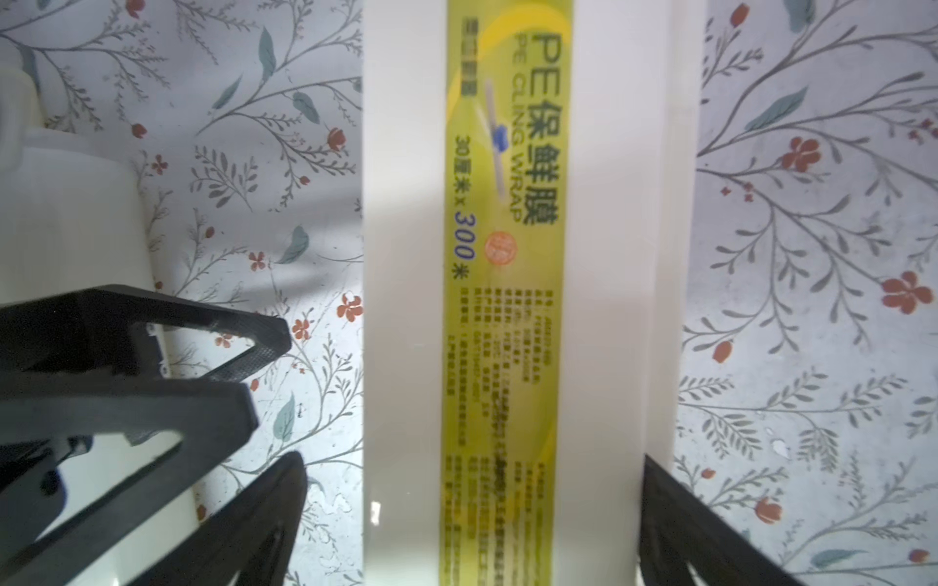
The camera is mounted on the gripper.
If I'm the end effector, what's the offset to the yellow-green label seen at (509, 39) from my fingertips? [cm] right: 1.0, up: 10.2 and forward: 3.2
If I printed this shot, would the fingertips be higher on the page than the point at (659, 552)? yes
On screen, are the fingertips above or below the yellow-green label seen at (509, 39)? below
